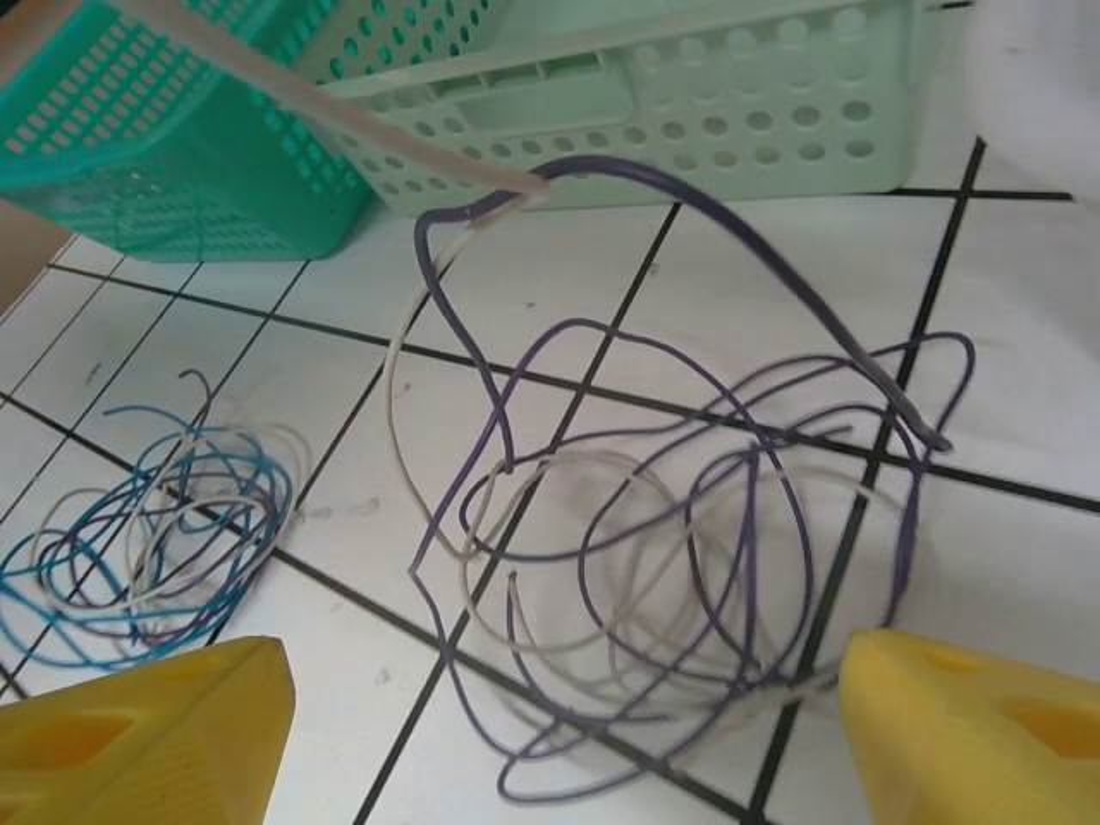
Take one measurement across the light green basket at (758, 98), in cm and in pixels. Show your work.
Real size: about 20.2 cm
Opposite edges: (353, 99), (918, 99)
Size in pixels = 918 - 353 = 565 px
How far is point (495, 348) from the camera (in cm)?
27.4
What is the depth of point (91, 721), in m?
0.071
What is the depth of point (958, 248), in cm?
21.2
